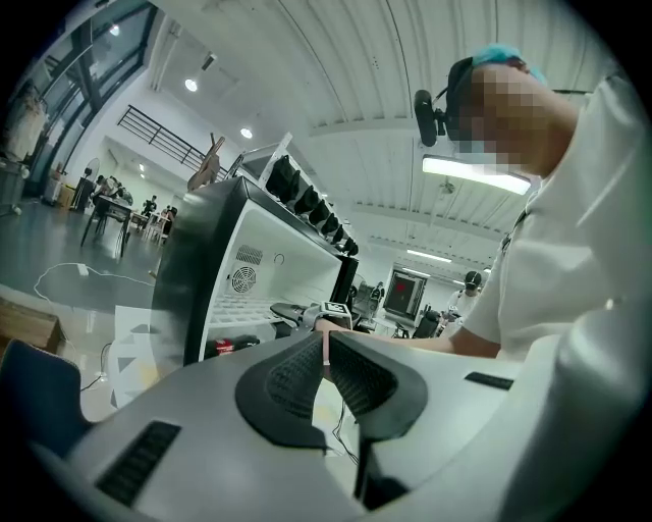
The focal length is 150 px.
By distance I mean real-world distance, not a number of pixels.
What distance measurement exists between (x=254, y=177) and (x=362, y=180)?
5.915ft

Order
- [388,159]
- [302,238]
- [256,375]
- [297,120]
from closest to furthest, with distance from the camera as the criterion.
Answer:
[256,375] → [302,238] → [297,120] → [388,159]

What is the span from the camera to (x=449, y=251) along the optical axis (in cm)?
335.1

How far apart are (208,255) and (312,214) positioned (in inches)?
49.53

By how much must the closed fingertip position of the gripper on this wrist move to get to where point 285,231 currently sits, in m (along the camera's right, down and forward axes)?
(-0.080, -0.107, 0.166)

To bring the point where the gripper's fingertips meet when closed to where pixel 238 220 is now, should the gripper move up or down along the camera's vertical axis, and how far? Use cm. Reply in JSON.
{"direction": "up", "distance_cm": 10.3}

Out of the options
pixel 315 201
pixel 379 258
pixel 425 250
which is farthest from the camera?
pixel 379 258

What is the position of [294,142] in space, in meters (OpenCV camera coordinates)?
(-0.401, -1.601, 1.751)

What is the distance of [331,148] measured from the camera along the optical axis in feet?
6.135

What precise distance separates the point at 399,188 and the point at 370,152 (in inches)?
32.30

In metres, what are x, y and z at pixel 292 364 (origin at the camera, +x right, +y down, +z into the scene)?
(-0.017, 0.056, 0.073)

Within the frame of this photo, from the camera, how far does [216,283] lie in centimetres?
16.7

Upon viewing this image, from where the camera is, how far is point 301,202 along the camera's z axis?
113.7 centimetres

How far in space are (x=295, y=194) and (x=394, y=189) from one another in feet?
6.608

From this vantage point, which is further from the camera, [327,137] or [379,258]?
[379,258]

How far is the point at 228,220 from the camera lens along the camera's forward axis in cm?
16.3

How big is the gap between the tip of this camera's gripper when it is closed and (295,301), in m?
0.439

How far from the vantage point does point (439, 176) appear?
1.627 meters

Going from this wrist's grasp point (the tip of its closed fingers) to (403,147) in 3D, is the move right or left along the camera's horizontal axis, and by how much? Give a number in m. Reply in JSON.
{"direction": "right", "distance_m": 0.922}

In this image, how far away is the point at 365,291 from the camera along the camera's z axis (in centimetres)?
359.1

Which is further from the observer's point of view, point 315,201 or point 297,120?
point 297,120

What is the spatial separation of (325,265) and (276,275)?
0.601ft

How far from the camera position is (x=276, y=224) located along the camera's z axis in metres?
0.242

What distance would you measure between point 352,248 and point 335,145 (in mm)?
1501

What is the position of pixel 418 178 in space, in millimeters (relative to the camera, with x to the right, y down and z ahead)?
(1332, -1174, 1847)

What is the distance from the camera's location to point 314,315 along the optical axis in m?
0.298

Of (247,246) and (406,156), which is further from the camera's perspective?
(406,156)
